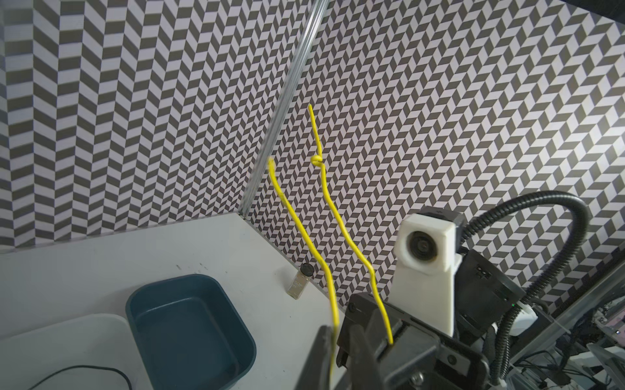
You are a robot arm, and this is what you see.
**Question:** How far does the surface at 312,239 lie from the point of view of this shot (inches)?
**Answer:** 33 in

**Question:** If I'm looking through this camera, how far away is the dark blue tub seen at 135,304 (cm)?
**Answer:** 43 cm

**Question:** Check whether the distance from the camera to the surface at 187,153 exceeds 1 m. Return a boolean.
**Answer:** false

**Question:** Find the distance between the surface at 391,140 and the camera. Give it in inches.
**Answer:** 25 in

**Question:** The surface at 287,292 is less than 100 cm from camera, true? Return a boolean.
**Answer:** true

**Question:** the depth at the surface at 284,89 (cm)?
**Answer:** 74 cm

